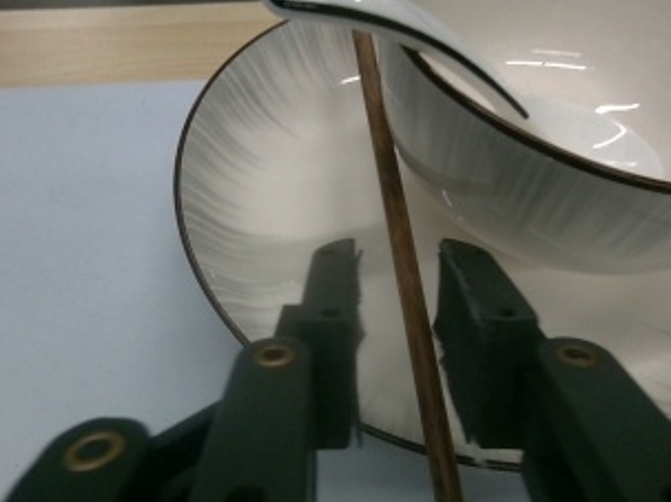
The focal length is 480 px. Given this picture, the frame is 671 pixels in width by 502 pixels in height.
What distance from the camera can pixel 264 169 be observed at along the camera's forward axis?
6.50 inches

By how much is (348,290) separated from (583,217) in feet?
0.163

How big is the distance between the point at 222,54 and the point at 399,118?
0.574 feet

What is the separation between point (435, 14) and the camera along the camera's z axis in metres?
0.141

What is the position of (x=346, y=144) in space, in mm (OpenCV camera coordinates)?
(4, -39, 177)

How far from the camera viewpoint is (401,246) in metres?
0.097

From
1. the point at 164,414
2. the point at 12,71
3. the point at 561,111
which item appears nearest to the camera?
the point at 164,414

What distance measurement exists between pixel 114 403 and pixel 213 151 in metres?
0.078

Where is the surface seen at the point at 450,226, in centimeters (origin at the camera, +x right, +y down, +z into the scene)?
(3.8, -0.8, 15.6)

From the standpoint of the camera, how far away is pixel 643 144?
0.474 feet

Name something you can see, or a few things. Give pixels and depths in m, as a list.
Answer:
- white striped dark-rimmed plate [249,184]: 0.159 m
- white bowl [661,129]: 0.143 m

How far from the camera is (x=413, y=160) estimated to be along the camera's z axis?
0.124 m

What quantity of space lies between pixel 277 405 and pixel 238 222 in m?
0.093

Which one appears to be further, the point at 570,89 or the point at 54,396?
the point at 570,89

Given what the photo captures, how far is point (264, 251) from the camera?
0.148 m

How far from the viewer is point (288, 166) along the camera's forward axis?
0.556 feet

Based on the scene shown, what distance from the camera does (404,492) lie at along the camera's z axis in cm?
12.0

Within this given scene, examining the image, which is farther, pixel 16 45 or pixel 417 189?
pixel 16 45
